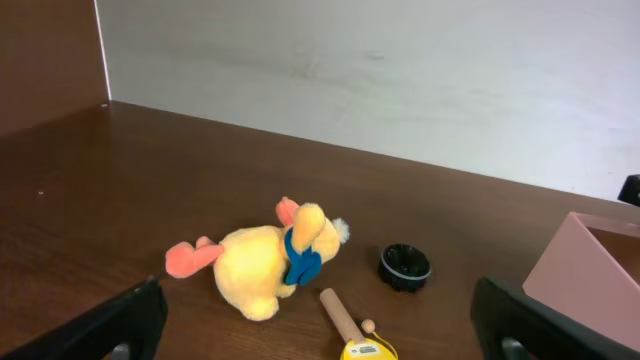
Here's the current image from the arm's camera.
Q: Where's the wooden handle at pixel (343, 321) relative to you, gripper frame, all three ways (mm)?
A: Move the gripper 19 mm right, 157 mm down and 124 mm forward.
Q: How far ahead of the fingertips, along the gripper's axis, is the yellow plush duck at pixel (267, 259) (mm)?
A: About 139 mm along the axis.
Q: What lateral correction lines the TCP up with the yellow plush duck at pixel (267, 259) (mm)?
A: Estimate: 44 mm left.
